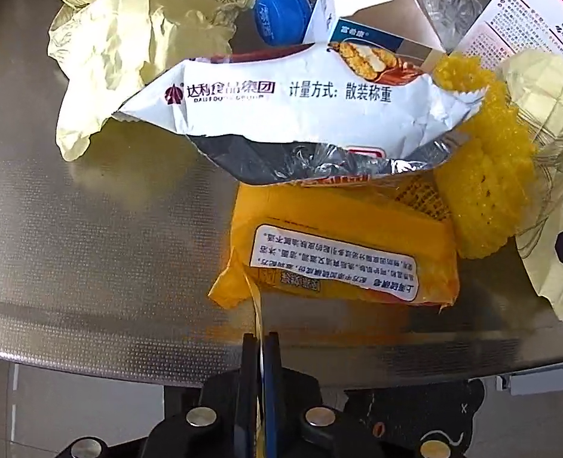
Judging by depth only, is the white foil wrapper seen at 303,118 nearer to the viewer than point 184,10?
Yes
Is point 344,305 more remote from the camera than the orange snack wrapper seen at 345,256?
Yes
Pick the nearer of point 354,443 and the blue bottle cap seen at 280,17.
Pretty sure it's point 354,443.
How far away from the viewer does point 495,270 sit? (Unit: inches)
Point 495,270 sits about 6.9 in away.
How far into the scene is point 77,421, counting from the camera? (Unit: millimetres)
Depth: 714 mm.
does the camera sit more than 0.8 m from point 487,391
Yes
